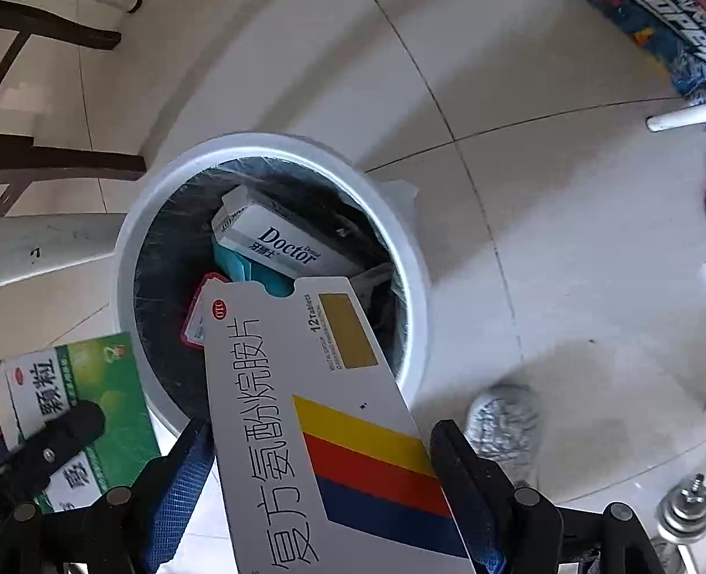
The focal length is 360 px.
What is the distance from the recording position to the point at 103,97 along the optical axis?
1.635 ft

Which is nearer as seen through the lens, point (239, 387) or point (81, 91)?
point (239, 387)

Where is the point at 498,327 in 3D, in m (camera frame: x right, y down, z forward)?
(0.187, 0.048, 0.428)

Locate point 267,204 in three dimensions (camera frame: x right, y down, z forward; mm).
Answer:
(-61, -61, 249)

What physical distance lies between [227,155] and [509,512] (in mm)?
217

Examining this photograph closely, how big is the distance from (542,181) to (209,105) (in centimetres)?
47.6

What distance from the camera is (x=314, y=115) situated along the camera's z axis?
43.4cm

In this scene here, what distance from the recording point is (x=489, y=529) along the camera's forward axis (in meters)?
0.06

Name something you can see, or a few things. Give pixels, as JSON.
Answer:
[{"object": "carton", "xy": [115, 425]}]

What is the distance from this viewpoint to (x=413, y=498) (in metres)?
0.09

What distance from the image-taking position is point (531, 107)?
1.231 feet

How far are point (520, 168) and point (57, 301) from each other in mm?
911

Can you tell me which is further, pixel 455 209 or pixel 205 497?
pixel 205 497

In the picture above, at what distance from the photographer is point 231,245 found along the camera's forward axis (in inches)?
10.17

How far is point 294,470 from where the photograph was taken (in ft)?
0.30

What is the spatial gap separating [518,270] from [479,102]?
218 mm

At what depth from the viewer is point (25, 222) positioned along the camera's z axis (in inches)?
8.63

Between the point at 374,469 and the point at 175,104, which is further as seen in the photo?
the point at 175,104
